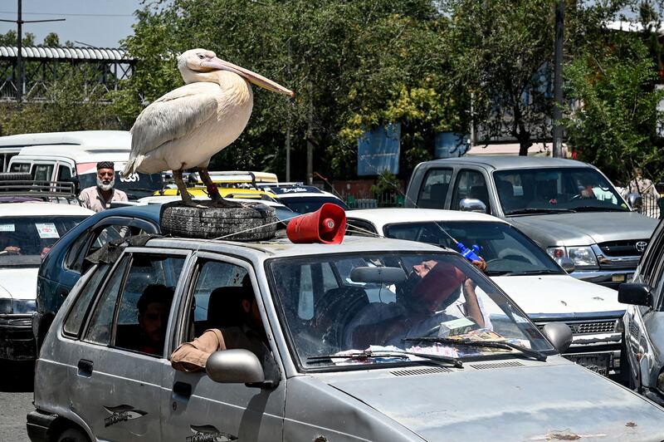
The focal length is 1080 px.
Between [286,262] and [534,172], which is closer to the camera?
[286,262]

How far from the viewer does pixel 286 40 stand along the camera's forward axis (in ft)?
96.9

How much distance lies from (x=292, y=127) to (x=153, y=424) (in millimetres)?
26616

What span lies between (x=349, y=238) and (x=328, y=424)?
1.51 m

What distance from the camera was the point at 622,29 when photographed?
28844 millimetres

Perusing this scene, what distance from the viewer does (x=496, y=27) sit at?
1109 inches

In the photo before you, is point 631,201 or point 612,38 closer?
point 631,201

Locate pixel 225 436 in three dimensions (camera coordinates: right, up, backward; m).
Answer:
(-0.44, -0.89, -4.50)

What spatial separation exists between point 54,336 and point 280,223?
1.36 meters

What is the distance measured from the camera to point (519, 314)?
4996 mm

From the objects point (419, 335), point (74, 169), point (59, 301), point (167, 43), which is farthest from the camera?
point (167, 43)

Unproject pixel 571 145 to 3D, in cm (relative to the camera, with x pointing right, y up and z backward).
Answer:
(567, 178, -2566)

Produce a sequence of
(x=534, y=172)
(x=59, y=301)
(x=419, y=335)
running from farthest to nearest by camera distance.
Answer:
(x=534, y=172) > (x=59, y=301) > (x=419, y=335)

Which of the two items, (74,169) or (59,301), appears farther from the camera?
(74,169)

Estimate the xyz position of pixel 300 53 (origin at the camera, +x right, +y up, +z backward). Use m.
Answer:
(-0.86, 4.62, -29.97)

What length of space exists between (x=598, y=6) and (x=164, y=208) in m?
24.2

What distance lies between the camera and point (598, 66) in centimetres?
2445

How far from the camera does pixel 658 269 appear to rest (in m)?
6.96

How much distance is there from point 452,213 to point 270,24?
20577 millimetres

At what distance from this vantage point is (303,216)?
525 centimetres

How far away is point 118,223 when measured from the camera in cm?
917

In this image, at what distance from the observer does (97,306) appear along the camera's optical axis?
554cm

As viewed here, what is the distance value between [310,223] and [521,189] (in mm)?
8019
